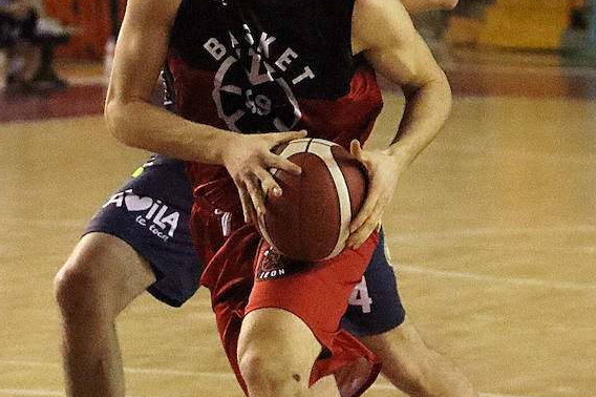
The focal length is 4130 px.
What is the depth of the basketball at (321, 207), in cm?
756.0
